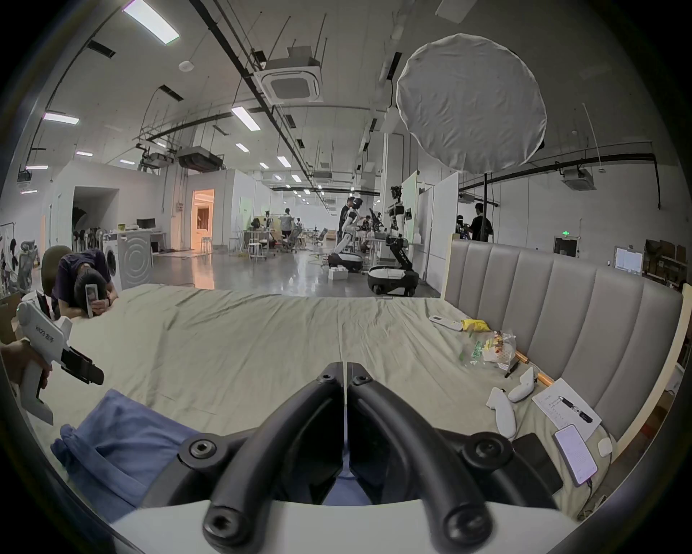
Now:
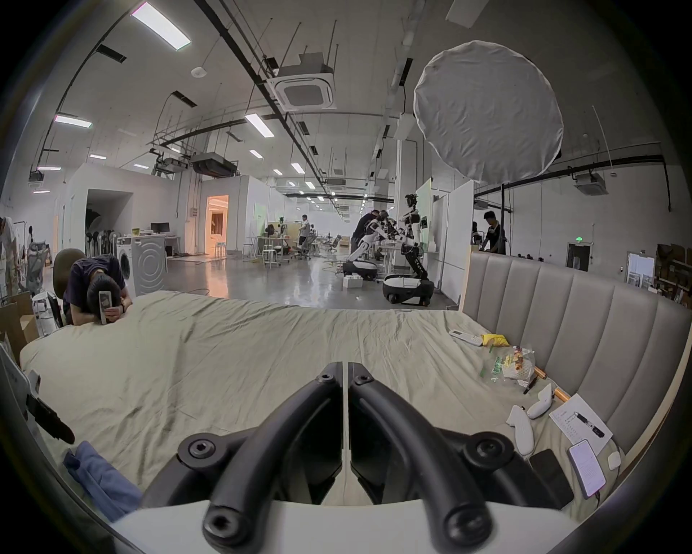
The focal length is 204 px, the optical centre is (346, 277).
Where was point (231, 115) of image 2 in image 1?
[218, 108]
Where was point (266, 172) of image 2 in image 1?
[252, 166]
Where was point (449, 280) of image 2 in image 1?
[434, 272]
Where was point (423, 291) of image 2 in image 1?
[407, 282]
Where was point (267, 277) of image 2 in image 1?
[253, 270]
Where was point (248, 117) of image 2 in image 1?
[234, 110]
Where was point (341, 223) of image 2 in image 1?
[327, 216]
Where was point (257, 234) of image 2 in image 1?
[243, 228]
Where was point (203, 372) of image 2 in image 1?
[184, 356]
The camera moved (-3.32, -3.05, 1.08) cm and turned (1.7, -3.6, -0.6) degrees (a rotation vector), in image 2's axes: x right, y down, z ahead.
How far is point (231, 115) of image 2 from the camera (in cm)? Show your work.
Match in image 1: (218, 108)
Lens distortion: too large to triangulate
Estimated depth ≈ 384.3 cm
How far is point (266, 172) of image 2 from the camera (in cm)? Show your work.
Match in image 1: (252, 166)
Lens distortion: too large to triangulate
Estimated depth ≈ 696.8 cm
